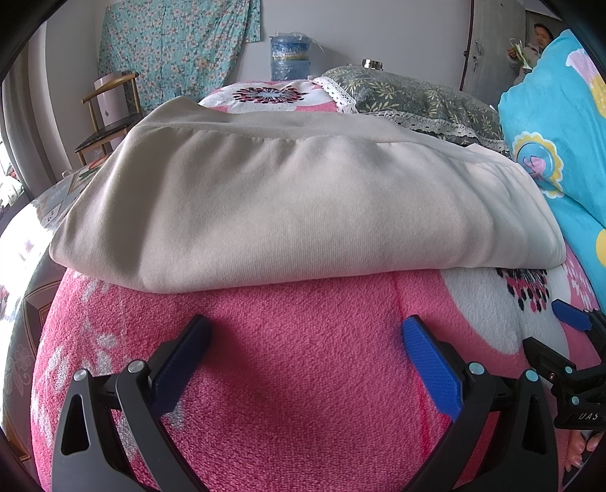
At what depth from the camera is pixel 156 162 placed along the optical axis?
0.12 meters

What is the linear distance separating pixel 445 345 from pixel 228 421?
93mm

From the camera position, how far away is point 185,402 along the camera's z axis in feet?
0.25

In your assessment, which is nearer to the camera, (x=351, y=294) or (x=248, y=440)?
(x=248, y=440)

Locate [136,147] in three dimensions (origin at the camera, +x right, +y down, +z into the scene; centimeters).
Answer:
(-11.3, -7.3, 11.5)

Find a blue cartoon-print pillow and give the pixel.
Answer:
[560,133]

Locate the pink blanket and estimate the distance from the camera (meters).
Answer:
(303,360), 0.095 meters

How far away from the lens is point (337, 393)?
0.09 metres

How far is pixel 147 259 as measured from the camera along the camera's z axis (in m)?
0.10

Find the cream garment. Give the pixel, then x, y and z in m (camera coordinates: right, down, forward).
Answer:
[295, 212], at (-0.003, -0.019, 0.104)

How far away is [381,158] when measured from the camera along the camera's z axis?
5.19 inches

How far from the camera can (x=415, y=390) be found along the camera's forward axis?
0.08 meters

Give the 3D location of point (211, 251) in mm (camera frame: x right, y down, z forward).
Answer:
(-42, -1, 100)

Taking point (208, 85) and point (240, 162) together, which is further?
point (208, 85)

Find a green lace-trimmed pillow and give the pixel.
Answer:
(413, 98)

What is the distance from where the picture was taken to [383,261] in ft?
0.35

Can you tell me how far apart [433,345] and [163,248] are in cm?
12.9

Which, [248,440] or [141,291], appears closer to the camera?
[248,440]

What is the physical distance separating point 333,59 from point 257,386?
66.98 inches

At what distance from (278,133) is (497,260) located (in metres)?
0.17

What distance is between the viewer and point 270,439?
2.79 inches
